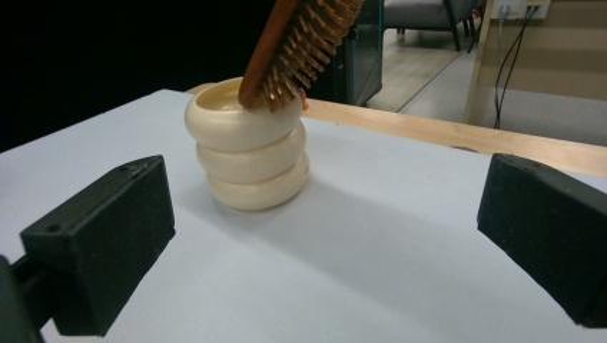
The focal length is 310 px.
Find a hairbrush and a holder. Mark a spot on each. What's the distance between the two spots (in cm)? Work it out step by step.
Hairbrush: at (297, 45), depth ≈ 19.5 cm
Holder: at (248, 150), depth ≈ 25.1 cm
Difference in the image plane ≈ 7.5 cm
Depth difference = 25.1 − 19.5 = 5.6 cm
Straight-line distance = √(difference in the image plane² + depth difference²) = √(7.5² + 5.6²) = 9.4 cm
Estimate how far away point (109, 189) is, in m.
0.071
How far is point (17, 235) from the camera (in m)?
0.298
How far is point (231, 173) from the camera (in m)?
0.262
